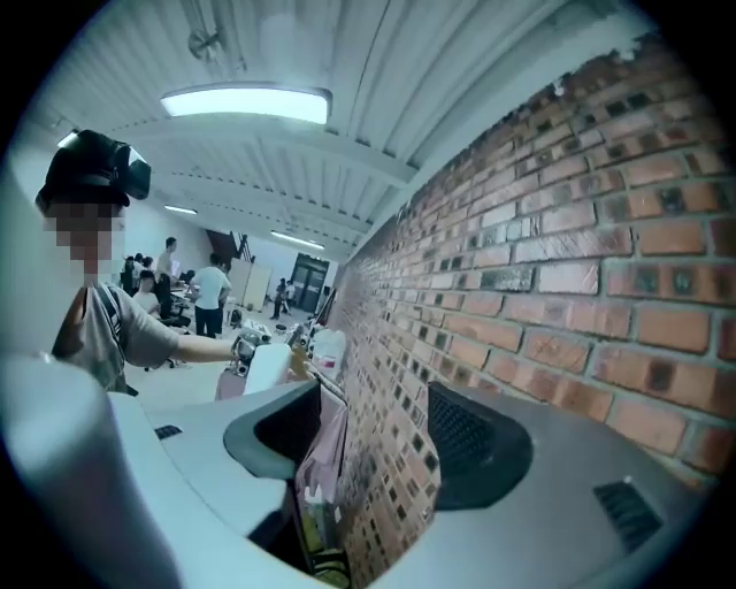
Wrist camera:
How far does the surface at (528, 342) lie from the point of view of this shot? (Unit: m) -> 0.25
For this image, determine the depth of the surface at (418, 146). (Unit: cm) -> 107
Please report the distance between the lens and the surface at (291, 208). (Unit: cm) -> 247
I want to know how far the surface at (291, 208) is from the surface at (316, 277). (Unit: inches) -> 109
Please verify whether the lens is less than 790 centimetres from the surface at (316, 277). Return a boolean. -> true
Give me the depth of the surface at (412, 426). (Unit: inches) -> 18
